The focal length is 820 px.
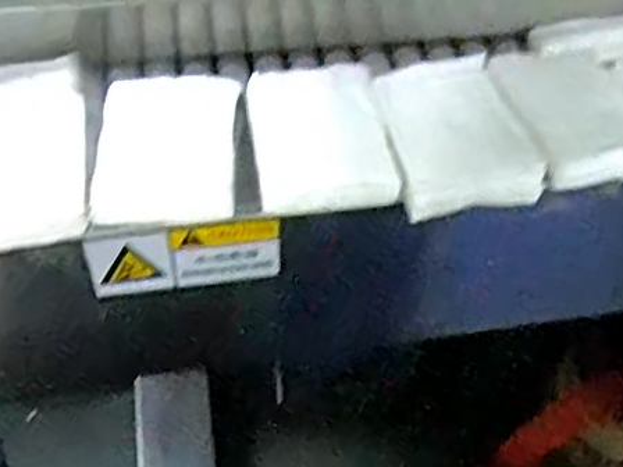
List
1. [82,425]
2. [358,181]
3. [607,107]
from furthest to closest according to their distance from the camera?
[82,425] > [607,107] > [358,181]

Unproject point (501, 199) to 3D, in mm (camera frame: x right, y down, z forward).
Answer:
(100, -18, 430)

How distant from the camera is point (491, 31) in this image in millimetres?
630

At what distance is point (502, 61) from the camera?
489 millimetres

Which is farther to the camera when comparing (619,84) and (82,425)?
(82,425)

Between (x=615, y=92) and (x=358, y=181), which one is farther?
(x=615, y=92)

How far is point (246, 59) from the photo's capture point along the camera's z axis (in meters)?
0.608

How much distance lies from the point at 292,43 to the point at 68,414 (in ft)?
2.328

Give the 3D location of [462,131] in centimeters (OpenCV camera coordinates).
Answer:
(8.2, -5.6, 44.4)

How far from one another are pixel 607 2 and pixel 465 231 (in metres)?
0.535

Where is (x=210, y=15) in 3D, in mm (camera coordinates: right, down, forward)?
(-78, -169, 634)

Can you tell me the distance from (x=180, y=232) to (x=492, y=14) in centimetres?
33.8

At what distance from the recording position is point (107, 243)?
0.429 meters

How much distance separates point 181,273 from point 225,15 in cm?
26.1

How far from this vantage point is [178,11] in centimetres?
63.3

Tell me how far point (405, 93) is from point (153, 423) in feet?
2.676

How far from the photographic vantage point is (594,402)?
45.24 inches

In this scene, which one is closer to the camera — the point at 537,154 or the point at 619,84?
the point at 537,154

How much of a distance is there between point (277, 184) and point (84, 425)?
834 mm

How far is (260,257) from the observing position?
1.504 ft

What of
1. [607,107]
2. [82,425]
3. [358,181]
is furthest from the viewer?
[82,425]

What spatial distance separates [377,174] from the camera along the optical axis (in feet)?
1.400

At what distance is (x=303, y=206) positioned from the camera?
0.428 meters
